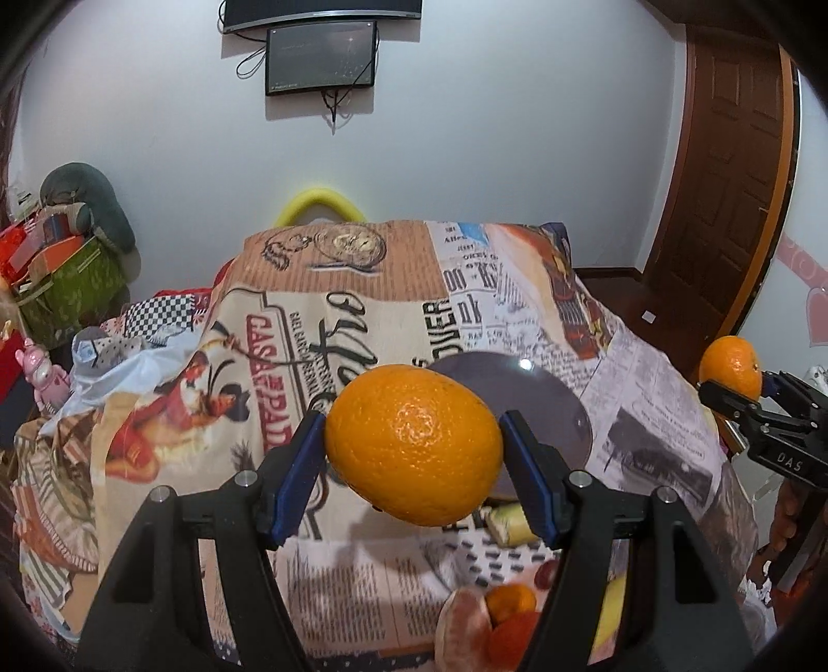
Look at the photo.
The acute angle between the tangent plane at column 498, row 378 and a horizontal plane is 7°.
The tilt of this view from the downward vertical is 49°.
